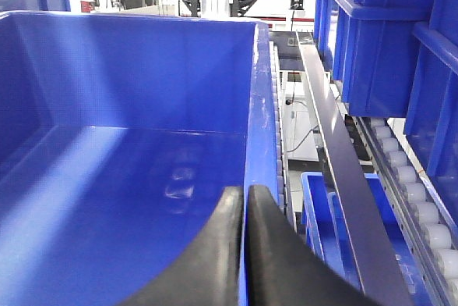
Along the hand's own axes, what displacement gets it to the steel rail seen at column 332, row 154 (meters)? right 0.114m, down 0.148m and forward 0.336m
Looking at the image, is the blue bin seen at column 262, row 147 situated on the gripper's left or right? right
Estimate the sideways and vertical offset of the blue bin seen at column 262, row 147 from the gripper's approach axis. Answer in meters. right 0.012m and down 0.032m
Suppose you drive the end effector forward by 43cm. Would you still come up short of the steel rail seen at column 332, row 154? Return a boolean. false
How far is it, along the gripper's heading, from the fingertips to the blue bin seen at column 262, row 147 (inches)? 4.5in
